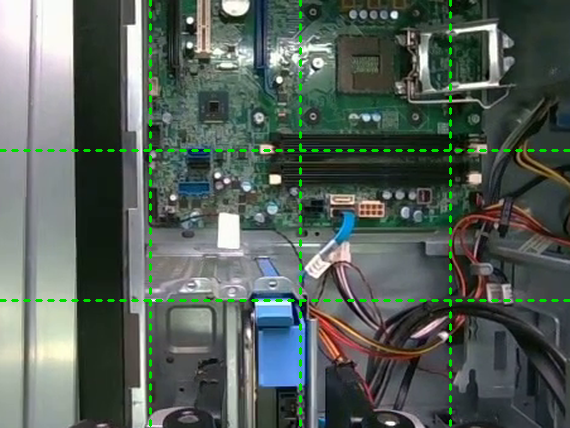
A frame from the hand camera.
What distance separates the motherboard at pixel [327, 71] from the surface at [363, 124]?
4.8 cm.
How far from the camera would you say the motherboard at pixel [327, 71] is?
37.2 cm.
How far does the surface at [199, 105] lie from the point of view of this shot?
36.1 cm.
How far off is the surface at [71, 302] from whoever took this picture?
37.3 cm.
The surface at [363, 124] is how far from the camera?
37.7 cm.
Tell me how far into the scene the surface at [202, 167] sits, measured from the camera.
35.7 cm.
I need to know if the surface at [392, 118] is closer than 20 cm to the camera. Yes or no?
No.
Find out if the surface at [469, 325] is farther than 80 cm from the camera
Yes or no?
No.
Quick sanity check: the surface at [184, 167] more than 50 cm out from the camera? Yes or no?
No.
